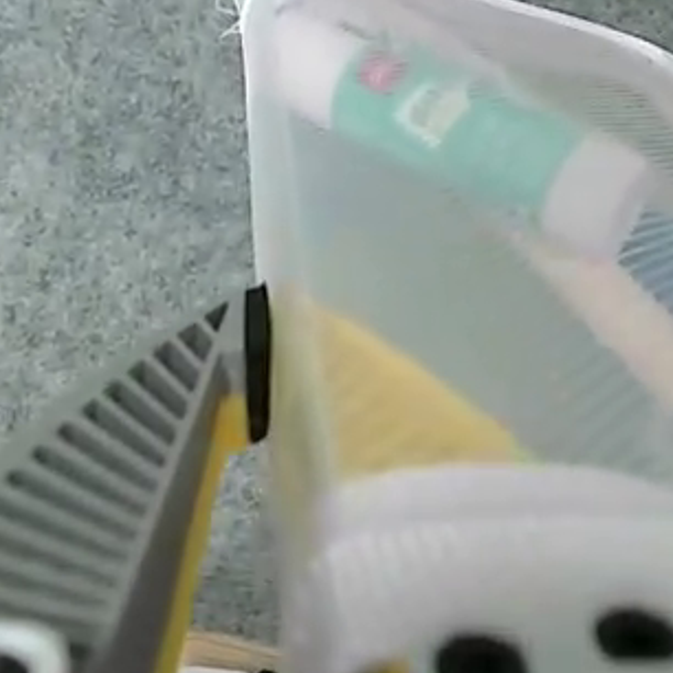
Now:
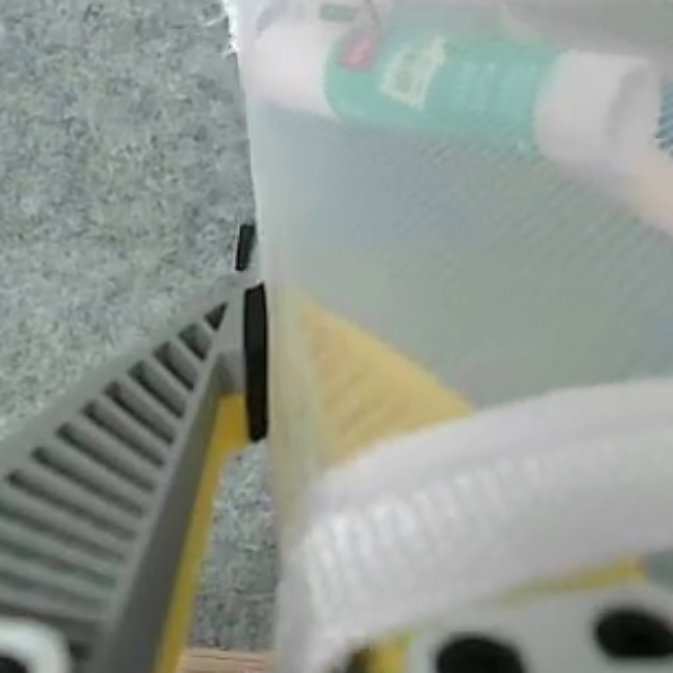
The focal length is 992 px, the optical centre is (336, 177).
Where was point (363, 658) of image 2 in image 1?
on the gripper
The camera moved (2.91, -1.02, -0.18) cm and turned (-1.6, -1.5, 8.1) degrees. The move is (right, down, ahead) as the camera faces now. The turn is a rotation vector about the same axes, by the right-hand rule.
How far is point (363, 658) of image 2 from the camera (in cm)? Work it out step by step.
Match in image 1: it moves with the camera, so can't triangulate
Depth ≈ 6.3 cm
